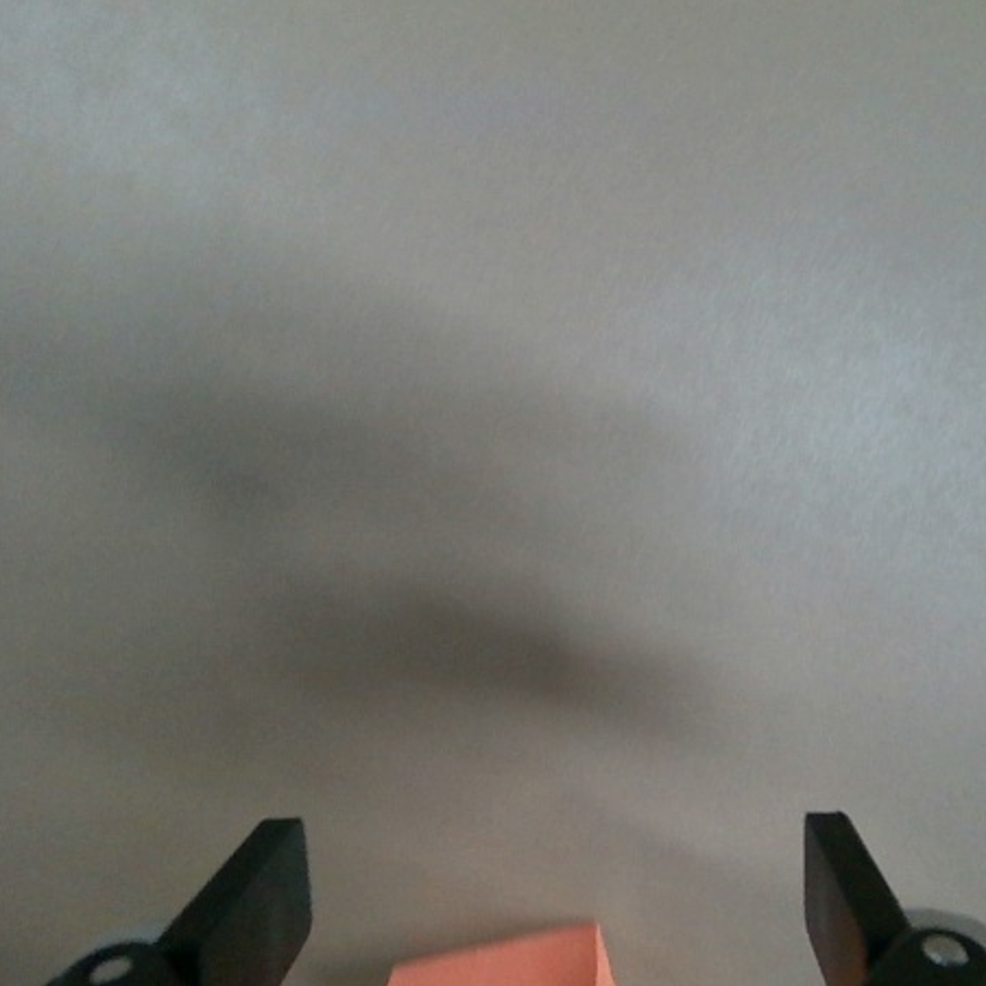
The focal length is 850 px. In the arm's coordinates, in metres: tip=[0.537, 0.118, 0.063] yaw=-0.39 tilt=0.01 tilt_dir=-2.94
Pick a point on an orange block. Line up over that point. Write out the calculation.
Orange block: at (544, 984)
Where the gripper would land: (573, 706)
Error right in the picture ≈ -0.009 m
Error up in the picture ≈ -0.070 m
Picture right, in the arm's axes = (cos(yaw), sin(yaw)) = (cos(-0.39), sin(-0.39)) = (0.925, -0.380)
Picture up, in the arm's axes = (-sin(yaw), cos(yaw)) = (0.380, 0.925)
Move = error right · picture right + error up · picture up = -0.009 · (0.925, -0.380) + (-0.070) · (0.380, 0.925) = (-0.035, -0.061) m
New position = tip + move = (0.537, 0.118) + (-0.035, -0.061) = (0.502, 0.057) m
Length of the move = √((-0.035)² + (-0.061)²) = 0.070 m
Already lined up (within 0.02 m)? 0.070 ≥ 0.02, so no
